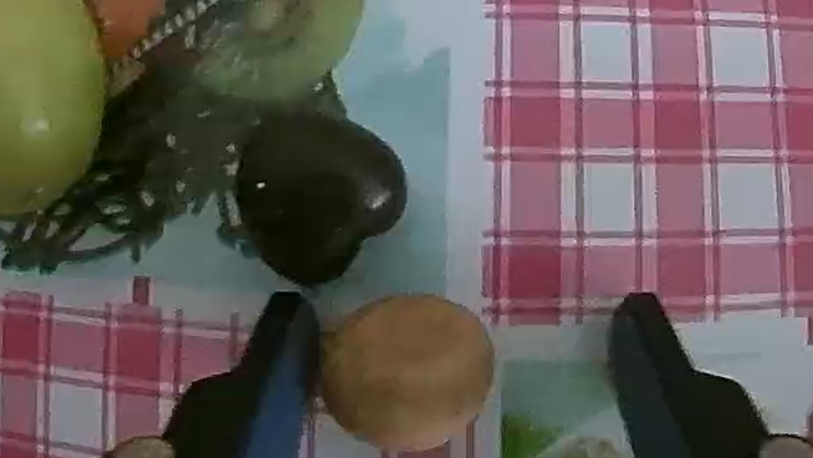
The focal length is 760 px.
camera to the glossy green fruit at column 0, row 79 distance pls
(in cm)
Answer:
10.3
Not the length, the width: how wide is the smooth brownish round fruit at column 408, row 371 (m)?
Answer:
0.025
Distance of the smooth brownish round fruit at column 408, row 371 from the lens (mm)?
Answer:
103
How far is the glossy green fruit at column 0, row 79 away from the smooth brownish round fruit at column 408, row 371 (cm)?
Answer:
7.6
